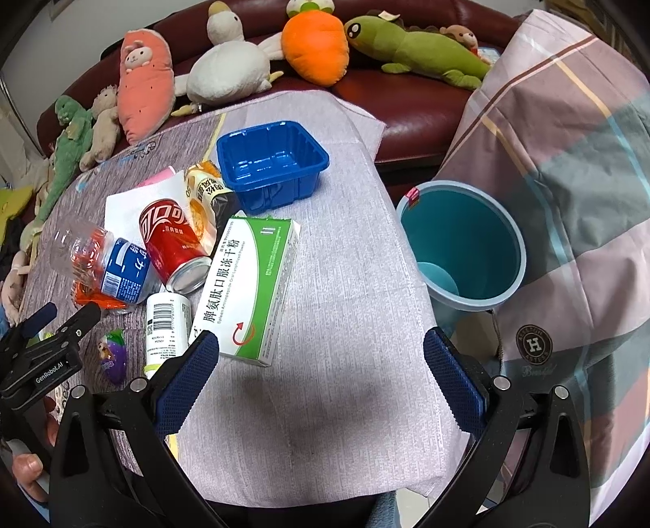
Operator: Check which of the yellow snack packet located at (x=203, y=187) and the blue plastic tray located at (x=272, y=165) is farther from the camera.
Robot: The blue plastic tray is the farther one.
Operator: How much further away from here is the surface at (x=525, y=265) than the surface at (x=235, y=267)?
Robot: 6 cm behind.
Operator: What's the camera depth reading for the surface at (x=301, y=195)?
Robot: The surface at (x=301, y=195) sits about 29 cm away.
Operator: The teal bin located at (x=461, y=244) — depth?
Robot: Roughly 47 cm from the viewpoint.
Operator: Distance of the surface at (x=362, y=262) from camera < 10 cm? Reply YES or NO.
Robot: NO
